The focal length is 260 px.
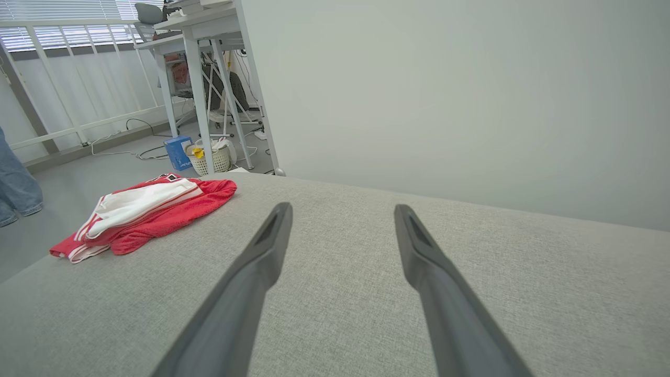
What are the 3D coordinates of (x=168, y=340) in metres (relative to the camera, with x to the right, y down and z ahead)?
(-0.149, 0.138, 0.226)

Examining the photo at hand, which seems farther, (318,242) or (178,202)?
(178,202)

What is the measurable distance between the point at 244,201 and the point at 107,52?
2702 mm

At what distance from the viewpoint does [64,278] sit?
31.9 cm

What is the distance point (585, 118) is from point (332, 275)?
0.464m

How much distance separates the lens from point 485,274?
9.75 inches

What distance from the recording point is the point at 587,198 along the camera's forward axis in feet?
1.427

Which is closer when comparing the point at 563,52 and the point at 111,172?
the point at 563,52

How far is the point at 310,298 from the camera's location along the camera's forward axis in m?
0.241

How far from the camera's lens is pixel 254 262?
7.9 cm

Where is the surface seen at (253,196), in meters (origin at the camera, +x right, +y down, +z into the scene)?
(-0.137, 0.016, 0.441)

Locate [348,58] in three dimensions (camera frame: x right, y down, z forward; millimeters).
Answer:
(32, -278, 552)

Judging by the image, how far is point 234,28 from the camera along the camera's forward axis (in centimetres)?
83.1

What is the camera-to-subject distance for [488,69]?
0.430m

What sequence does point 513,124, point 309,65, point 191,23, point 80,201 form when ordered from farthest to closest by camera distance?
point 80,201
point 191,23
point 309,65
point 513,124

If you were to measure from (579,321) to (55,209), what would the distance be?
208.2 centimetres

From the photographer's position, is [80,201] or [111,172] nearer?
[80,201]

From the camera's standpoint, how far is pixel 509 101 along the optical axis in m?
0.435

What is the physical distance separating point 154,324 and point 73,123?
2715 millimetres

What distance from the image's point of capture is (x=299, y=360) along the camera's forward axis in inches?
7.66

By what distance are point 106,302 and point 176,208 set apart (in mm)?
146

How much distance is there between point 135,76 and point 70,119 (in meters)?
0.645

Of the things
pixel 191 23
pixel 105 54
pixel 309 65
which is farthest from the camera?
pixel 105 54
